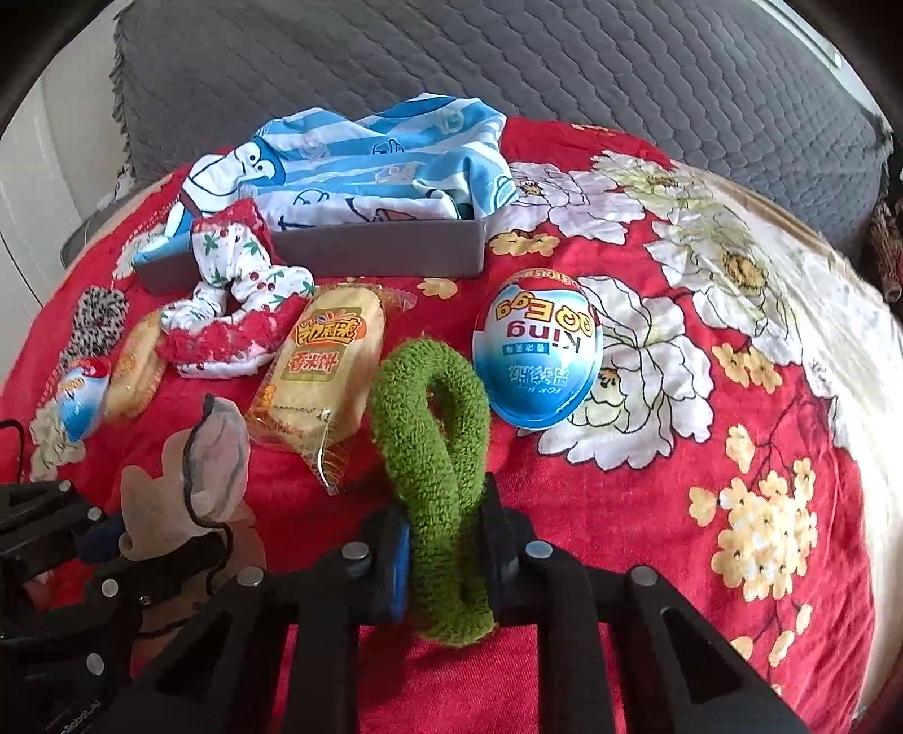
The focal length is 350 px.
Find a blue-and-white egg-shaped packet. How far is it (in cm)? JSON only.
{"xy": [537, 337], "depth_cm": 11.4}
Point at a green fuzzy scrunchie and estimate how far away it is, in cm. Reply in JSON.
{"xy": [434, 457], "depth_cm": 9.7}
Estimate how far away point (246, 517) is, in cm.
10.9
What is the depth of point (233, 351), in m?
0.144
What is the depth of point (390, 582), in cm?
7.1
